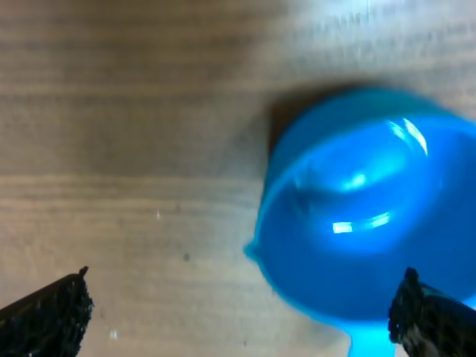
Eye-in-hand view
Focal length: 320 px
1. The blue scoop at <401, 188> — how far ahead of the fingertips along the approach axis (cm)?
5.0 cm
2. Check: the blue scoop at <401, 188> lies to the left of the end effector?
No
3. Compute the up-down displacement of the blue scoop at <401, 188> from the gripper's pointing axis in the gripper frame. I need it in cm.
0.8 cm up
